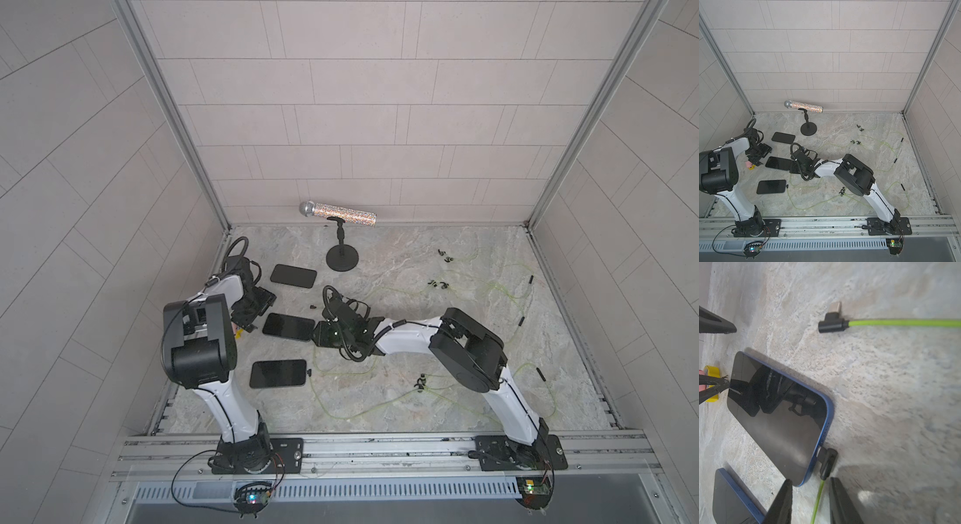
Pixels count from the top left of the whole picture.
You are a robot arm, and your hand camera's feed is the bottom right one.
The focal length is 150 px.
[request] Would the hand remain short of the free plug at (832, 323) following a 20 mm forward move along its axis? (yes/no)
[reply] Yes.
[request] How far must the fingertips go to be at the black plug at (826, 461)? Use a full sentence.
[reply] The straight-line distance between the gripper tips and the black plug at (826, 461) is 1.5 cm.
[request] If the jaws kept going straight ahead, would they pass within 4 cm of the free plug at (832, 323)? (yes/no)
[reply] No.
